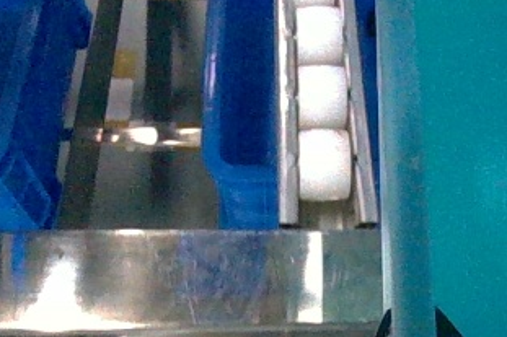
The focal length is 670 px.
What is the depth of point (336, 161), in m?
0.293
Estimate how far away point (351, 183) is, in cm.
29.4
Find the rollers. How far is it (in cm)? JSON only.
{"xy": [318, 25], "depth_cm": 33.3}
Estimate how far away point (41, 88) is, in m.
0.609
